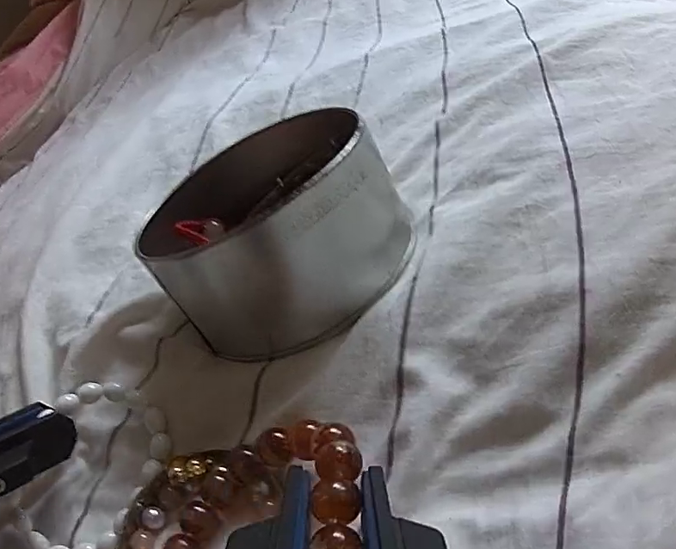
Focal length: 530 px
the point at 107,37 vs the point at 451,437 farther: point at 107,37
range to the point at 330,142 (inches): 8.8
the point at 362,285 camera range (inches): 7.0
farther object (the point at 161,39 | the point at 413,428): point at 161,39
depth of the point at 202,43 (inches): 24.8
